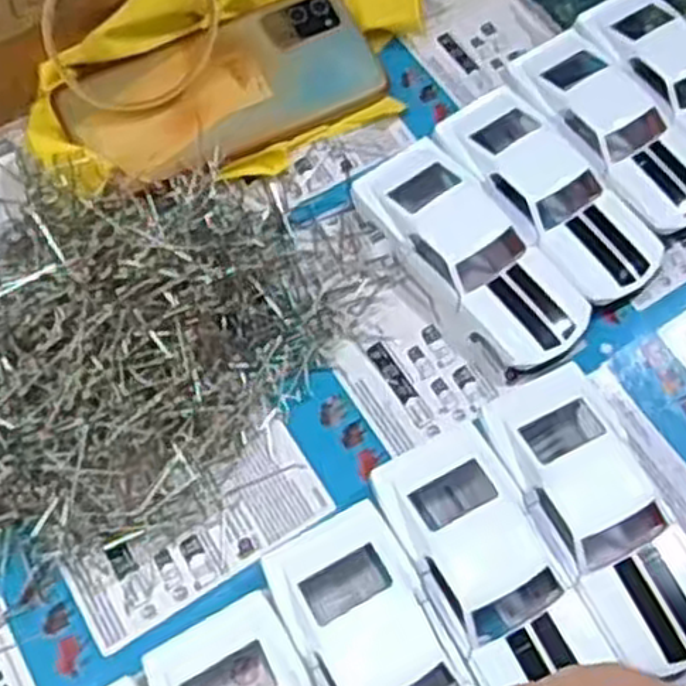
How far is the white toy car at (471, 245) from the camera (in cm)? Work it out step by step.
Edges: (380, 164), (558, 361)
True size ≈ 13.0 cm
Size in pixels = sqrt((558 - 380)^2 + (361 - 164)^2) = 266 px
Focal length ≈ 950 px
Depth = focal length * true size / size in pixels = 950 * 13.0 / 266 = 46.4 cm
